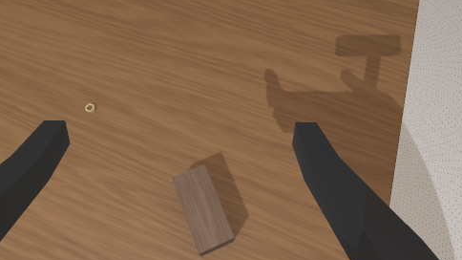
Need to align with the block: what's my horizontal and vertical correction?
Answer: Right 0.1 inches, then down 9.3 inches
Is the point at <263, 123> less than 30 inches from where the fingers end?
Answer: Yes
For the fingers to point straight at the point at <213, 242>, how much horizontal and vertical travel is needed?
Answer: Right 0.6 inches, then down 10.0 inches
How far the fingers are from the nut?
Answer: 16.8 inches
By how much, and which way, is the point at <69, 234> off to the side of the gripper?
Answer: Left 6.7 inches
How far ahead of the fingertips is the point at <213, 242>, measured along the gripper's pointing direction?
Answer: 5.8 inches
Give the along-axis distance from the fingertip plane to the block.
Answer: 6.9 inches
